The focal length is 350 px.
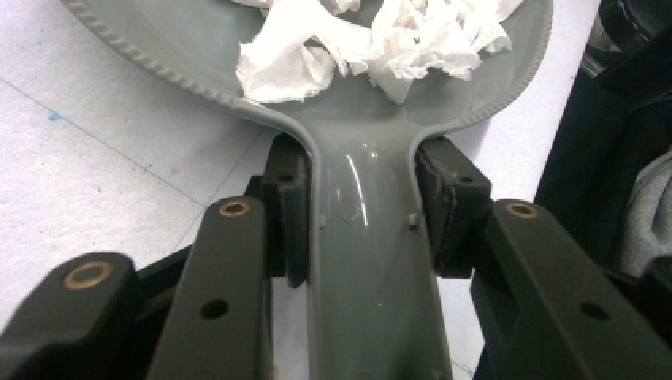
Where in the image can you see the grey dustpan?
[349,119]

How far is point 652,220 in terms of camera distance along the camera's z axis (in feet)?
0.759

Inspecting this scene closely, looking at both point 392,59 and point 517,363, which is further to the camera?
point 392,59

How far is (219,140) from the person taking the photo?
0.368 ft

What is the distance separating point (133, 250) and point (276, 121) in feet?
0.182

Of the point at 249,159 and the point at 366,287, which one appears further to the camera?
the point at 249,159

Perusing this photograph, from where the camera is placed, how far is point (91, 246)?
9.4 centimetres

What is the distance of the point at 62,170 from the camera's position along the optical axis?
0.097 metres

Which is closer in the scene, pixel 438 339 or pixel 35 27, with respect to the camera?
pixel 438 339

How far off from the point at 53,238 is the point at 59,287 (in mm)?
57

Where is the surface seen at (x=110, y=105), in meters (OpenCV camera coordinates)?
(-0.069, -0.026, 0.105)

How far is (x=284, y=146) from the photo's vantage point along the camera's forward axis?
93mm

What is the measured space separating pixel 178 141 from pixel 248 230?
0.058m

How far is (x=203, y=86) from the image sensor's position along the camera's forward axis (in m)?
0.081

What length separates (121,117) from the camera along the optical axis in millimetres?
105

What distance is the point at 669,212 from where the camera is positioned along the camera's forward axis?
227 mm

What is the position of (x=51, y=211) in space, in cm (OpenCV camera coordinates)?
(-7.8, 0.6, 9.4)
